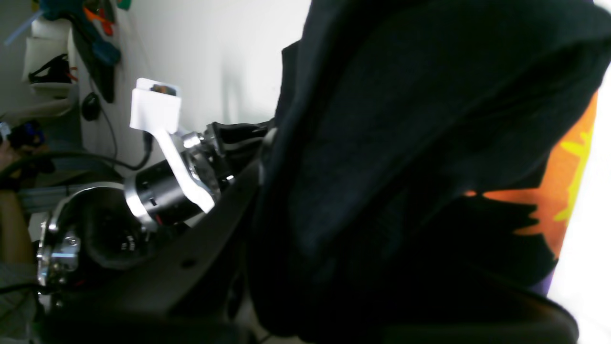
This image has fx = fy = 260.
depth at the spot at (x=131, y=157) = 62.5cm.
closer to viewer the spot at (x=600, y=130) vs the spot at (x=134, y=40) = The spot at (x=600, y=130).
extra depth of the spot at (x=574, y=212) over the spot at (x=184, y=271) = 8.6cm.
